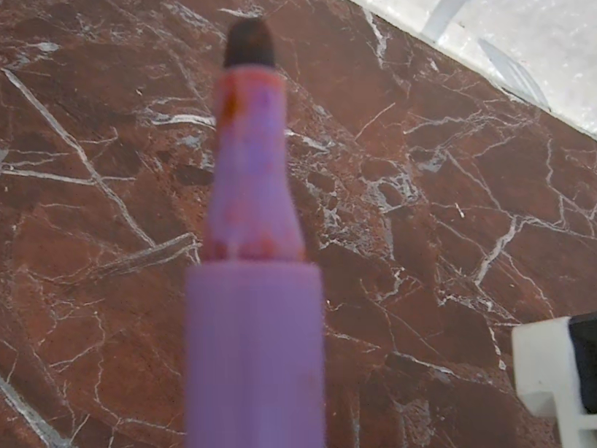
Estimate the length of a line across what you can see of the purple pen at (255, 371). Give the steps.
True size ≈ 1.6 cm
Endpoints: (186, 371), (322, 371)
Apparent size = 322 − 186 = 136 px
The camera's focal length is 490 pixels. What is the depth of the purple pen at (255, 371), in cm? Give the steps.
Depth = focal length × true size / apparent size = 490 × 1.6 / 136 = 5.8 cm
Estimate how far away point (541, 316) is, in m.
0.356
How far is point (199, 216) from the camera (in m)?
0.303
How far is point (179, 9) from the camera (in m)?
0.368
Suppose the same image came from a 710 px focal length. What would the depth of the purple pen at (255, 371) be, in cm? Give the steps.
Depth = focal length × true size / apparent size = 710 × 1.6 / 136 = 8.4 cm
